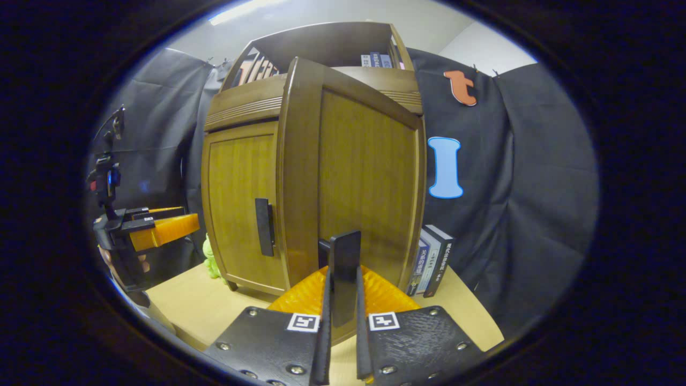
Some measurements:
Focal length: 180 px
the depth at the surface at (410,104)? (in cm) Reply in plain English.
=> Along the camera's viewing axis, the surface at (410,104) is 28.6 centimetres out.
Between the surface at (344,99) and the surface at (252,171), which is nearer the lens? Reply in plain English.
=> Of the two, the surface at (252,171) and the surface at (344,99), the one nearest the camera is the surface at (344,99).
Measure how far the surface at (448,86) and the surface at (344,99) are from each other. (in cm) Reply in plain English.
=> In the real scene, the surface at (448,86) and the surface at (344,99) are separated by 86.1 centimetres, point to point.
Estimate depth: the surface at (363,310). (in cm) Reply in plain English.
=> The distance between the lens and the surface at (363,310) is 7.6 centimetres.
